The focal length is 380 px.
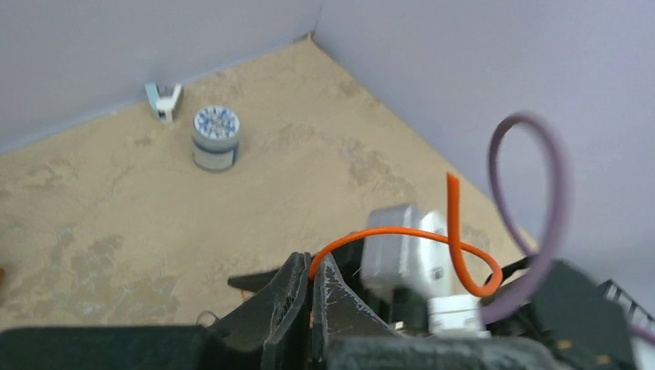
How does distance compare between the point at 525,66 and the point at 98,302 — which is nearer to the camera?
the point at 98,302

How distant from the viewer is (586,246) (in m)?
0.621

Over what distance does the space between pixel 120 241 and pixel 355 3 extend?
570 mm

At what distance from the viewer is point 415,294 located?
0.545ft

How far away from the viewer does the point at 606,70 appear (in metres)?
0.491

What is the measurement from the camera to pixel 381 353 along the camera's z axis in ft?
0.103

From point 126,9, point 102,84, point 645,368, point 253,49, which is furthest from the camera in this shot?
point 253,49

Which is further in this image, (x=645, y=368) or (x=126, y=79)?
(x=126, y=79)

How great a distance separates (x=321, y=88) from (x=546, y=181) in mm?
423

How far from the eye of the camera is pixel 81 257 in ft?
1.439

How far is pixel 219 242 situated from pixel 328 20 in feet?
1.706

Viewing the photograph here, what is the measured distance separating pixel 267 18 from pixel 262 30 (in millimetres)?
24

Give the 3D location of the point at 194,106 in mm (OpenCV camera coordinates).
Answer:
(-211, -124, 607)

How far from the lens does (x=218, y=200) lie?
529mm

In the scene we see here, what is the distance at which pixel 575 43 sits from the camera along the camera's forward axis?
0.502 metres

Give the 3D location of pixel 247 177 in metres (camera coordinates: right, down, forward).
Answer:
(-0.118, -0.011, 0.561)

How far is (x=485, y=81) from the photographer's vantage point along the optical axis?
61.2cm

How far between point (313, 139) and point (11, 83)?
0.395 metres

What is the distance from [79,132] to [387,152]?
47.1cm

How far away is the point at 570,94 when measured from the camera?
0.533 meters

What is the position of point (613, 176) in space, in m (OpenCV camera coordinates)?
(0.418, -0.013, 0.543)

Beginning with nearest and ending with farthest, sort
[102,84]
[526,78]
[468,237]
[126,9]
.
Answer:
[126,9], [102,84], [526,78], [468,237]

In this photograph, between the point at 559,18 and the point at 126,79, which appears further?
the point at 126,79
